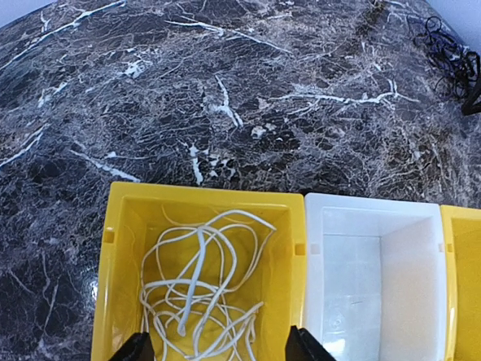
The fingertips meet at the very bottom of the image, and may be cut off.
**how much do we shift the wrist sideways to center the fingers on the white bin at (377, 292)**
Right by 150 millimeters

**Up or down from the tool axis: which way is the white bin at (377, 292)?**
Down

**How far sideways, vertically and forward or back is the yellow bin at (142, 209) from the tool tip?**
Left by 50 millimeters; up by 6 millimeters; forward by 97 millimeters

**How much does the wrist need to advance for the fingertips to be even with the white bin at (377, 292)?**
104 millimeters

